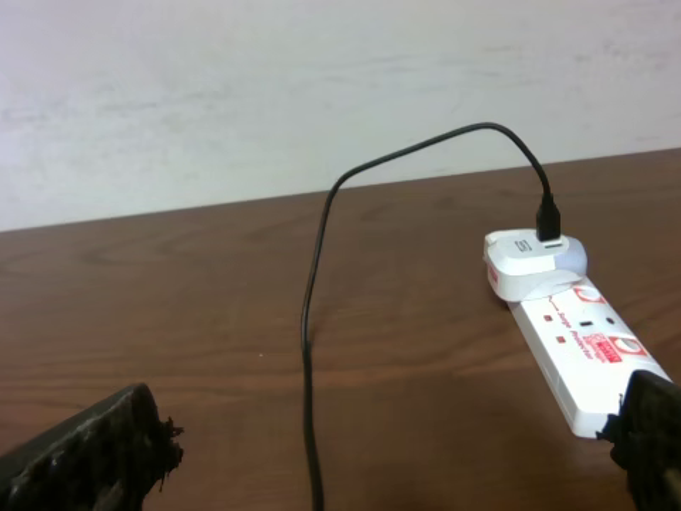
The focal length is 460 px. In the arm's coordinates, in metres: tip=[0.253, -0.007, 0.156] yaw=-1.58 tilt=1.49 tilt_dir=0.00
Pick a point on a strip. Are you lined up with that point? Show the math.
Strip: at (582, 341)
Spot straight below the gripper: below the picture
Gap right in the picture ≈ 0.119 m
Gap up in the picture ≈ 0.174 m
Picture right, in the arm's axes = (cos(yaw), sin(yaw)) = (cos(-1.58), sin(-1.58)) = (-0.009, -1.000)
Picture up, in the arm's axes = (-sin(yaw), cos(yaw)) = (1.000, -0.009)
Move = gap right × picture right + gap up × picture up = 0.119 × (-0.009, -1.000) + 0.174 × (1.000, -0.009) = (0.173, -0.121) m
New position = tip + move = (0.253, -0.007) + (0.173, -0.121) = (0.426, -0.128) m
Length of the move = √(0.173² + (-0.121)²) = 0.211 m
Lined up (within 0.02 m)? 0.211 ≥ 0.02, so no
